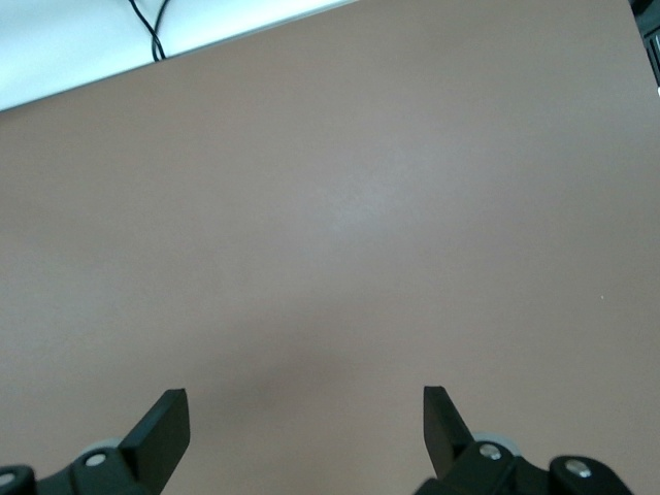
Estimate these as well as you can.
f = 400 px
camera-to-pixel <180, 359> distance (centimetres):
63.3
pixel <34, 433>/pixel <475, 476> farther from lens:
pixel <34, 433>
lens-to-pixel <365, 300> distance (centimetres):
63.7
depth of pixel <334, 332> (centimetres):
63.6
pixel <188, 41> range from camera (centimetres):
63.6
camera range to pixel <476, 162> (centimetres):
64.0
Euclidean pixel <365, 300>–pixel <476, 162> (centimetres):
28.5
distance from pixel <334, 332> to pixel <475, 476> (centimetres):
54.8
